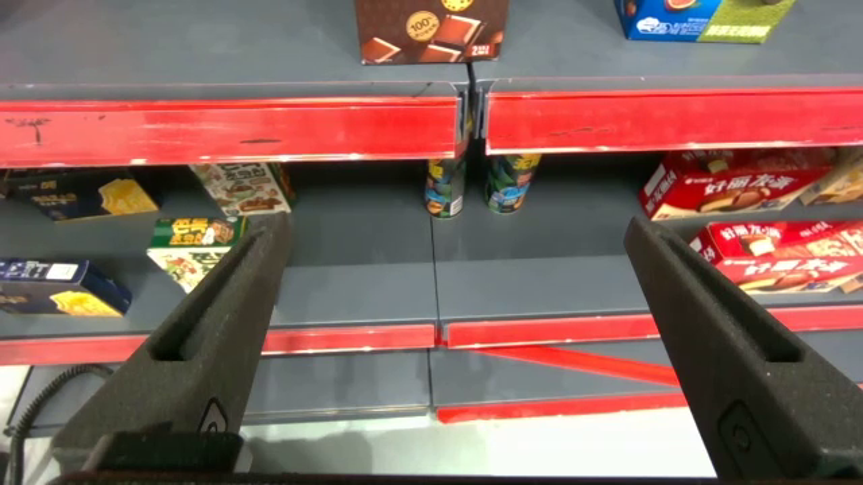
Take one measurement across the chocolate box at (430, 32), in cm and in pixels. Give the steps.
True size ≈ 8.9 cm
Edges: (359, 32), (503, 32)
Apparent size = 503 − 359 = 144 px
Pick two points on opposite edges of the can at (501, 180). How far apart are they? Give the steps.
True size ≈ 6.3 cm
Edges: (487, 178), (529, 185)
Apparent size = √((529 − 487)² + (185 − 178)²) = 43 px
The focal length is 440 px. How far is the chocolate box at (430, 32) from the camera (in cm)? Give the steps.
Distance from the camera = focal length × true size / apparent size = 440 × 8.9 / 144 = 27.2 cm
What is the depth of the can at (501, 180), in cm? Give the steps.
Distance from the camera = focal length × true size / apparent size = 440 × 6.3 / 43 = 64.5 cm
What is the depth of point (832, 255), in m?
0.553
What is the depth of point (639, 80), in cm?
28.1
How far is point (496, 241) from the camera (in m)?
0.657
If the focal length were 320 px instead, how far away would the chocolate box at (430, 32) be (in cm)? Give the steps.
Distance from the camera = focal length × true size / apparent size = 320 × 8.9 / 144 = 19.8 cm
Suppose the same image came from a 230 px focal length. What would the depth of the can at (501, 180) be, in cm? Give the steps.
Distance from the camera = focal length × true size / apparent size = 230 × 6.3 / 43 = 33.7 cm
